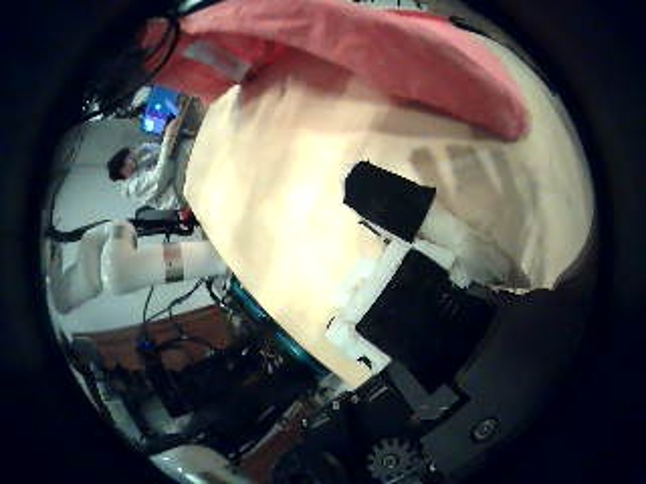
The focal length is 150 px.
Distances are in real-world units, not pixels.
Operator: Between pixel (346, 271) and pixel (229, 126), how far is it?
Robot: Looks like 16.7 in.
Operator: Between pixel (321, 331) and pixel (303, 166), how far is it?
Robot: Looks like 8.3 in.
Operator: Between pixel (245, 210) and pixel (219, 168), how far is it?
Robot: Looks like 6.8 in.
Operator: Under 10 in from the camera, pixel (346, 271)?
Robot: Yes
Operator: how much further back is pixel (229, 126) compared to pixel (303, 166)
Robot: Pixel (229, 126) is 4.3 in farther back.
